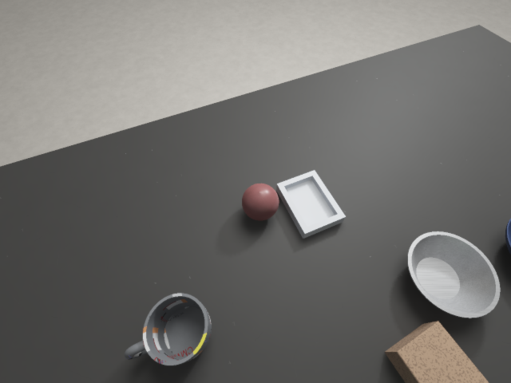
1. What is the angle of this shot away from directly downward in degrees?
32
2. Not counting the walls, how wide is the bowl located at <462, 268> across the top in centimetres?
9.9
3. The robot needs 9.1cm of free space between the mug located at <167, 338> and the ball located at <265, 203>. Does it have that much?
yes
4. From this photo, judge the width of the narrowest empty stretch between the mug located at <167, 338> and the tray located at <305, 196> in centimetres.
16.7
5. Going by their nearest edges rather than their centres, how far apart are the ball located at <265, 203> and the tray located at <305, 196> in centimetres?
1.3
